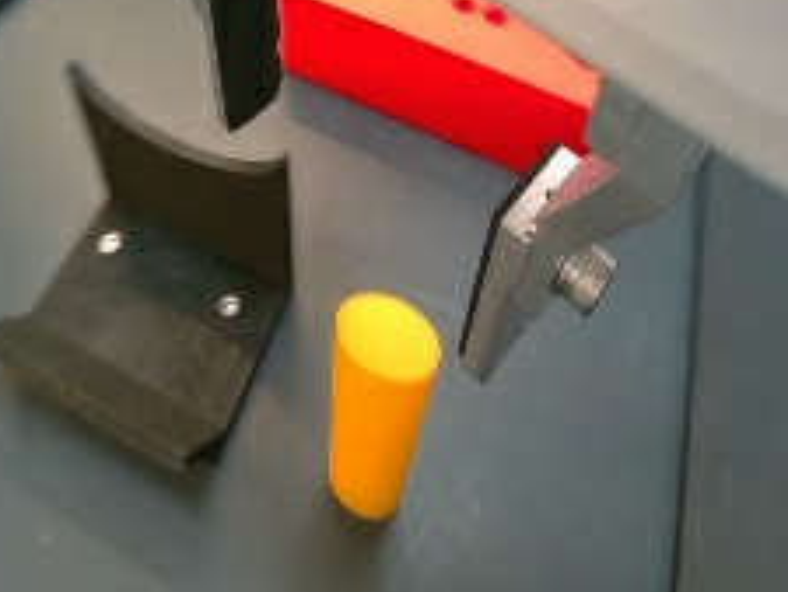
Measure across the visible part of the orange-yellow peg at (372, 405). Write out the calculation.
Physical size ≈ 3.2 cm
Endpoints: (335, 405), (426, 407)
Size in pixels = √((426 - 335)² + (407 - 405)²) = 91 px
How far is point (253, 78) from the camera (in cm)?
17.3
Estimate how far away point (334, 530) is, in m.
0.25
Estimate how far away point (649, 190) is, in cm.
9.0
